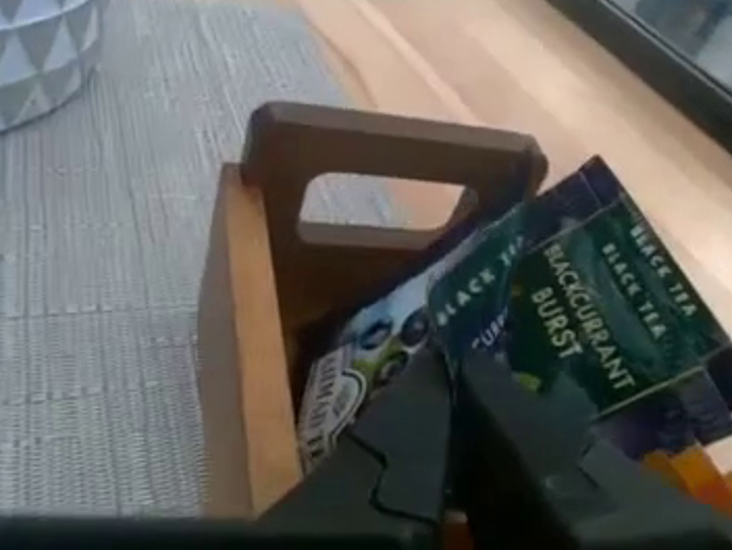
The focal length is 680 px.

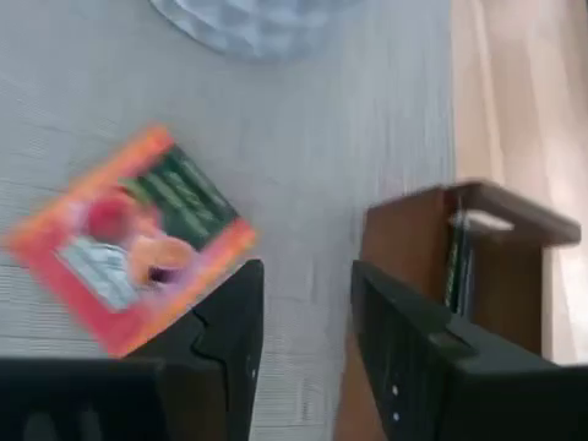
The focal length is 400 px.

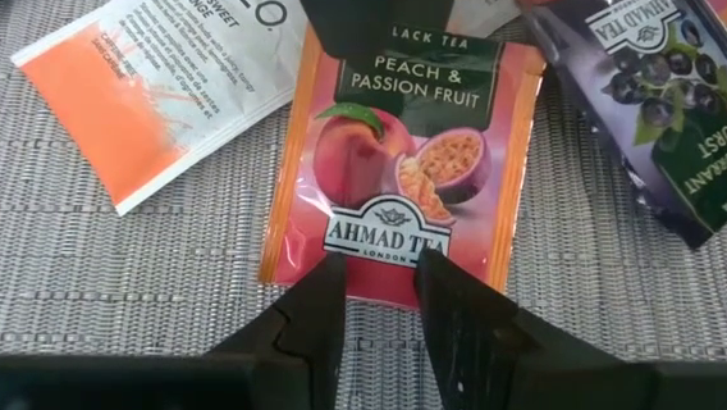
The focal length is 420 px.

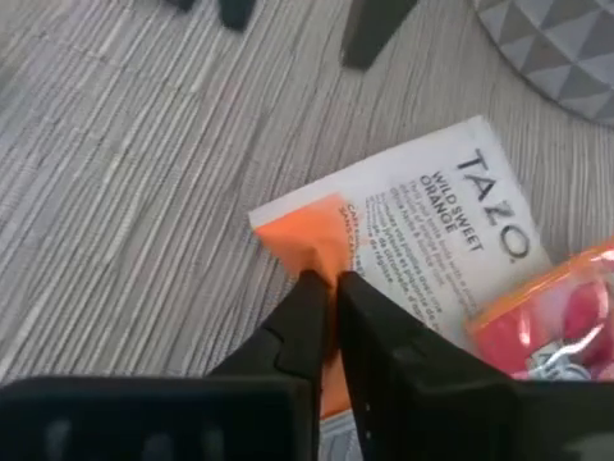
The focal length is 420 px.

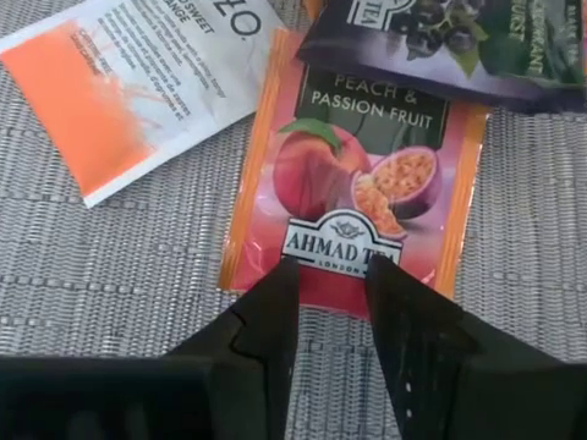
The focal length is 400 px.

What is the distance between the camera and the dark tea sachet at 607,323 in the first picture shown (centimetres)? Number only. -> 13.1
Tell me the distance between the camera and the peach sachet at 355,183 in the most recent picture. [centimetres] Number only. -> 10.3
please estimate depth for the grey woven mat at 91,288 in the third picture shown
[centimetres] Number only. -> 11.4
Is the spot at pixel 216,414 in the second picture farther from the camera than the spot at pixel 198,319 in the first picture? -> no
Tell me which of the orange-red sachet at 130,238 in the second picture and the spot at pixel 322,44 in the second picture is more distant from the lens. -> spot at pixel 322,44 in the second picture
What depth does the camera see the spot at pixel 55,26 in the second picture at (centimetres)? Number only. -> 15.9
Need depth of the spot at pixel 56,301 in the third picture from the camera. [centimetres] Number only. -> 11.2
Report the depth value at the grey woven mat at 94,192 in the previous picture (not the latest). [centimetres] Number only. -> 10.6
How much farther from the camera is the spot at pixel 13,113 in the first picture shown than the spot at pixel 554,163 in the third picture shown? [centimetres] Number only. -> 6.6
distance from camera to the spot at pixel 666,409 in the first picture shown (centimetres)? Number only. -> 12.3
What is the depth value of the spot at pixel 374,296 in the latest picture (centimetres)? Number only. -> 10.0
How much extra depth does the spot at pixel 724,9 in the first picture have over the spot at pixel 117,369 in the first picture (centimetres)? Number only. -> 335.4
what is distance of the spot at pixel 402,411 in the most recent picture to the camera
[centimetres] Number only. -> 8.5
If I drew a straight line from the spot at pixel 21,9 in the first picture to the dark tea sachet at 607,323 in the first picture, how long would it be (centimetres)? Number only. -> 16.5
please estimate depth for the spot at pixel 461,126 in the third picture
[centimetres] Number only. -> 10.6
